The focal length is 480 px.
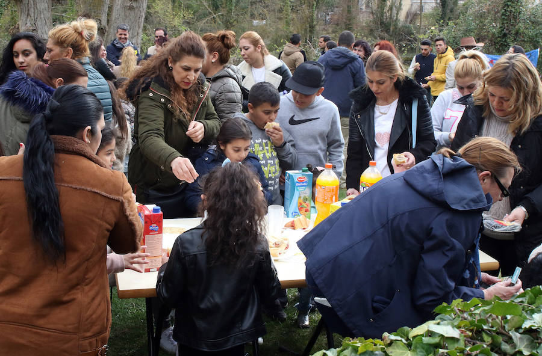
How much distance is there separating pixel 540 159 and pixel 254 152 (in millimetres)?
1883

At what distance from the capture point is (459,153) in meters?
2.14

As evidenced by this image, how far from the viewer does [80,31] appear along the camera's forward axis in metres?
3.82

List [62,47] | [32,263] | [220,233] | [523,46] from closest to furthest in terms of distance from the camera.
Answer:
[32,263] < [220,233] < [62,47] < [523,46]

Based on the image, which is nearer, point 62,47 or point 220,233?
point 220,233

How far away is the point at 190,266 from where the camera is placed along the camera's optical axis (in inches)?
86.0

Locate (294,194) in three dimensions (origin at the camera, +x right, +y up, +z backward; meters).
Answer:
(0.16, -0.11, -3.21)

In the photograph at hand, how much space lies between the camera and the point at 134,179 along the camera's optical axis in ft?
11.0

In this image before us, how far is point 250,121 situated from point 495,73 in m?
1.70

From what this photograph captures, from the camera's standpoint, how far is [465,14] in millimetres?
18547

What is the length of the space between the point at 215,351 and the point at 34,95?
193 centimetres

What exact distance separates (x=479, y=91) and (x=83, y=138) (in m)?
2.65

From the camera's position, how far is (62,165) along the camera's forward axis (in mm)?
1751

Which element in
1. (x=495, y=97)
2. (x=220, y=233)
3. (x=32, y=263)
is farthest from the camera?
(x=495, y=97)

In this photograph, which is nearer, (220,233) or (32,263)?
(32,263)

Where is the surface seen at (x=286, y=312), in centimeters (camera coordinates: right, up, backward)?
(13, -108, -384)

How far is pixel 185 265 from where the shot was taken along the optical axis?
2.19 meters

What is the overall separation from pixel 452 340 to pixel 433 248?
1.87 ft

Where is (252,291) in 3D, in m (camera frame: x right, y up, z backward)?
(-0.09, -0.56, -2.34)

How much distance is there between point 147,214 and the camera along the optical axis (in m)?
2.40

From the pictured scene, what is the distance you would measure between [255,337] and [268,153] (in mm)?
1520

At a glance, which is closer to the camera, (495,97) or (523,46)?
(495,97)

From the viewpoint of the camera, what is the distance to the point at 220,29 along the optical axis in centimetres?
1939
